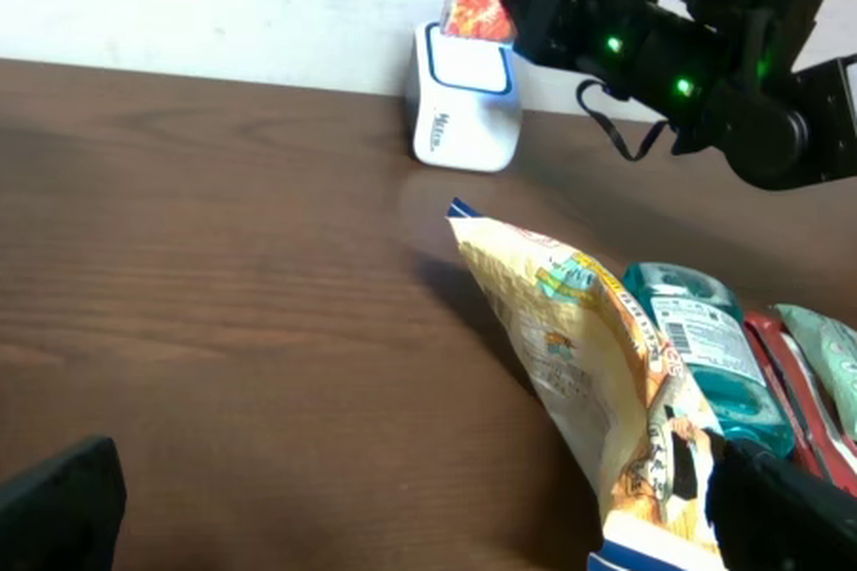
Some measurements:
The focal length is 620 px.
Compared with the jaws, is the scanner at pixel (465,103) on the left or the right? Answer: right
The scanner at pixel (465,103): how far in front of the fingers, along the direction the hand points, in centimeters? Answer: 42.7
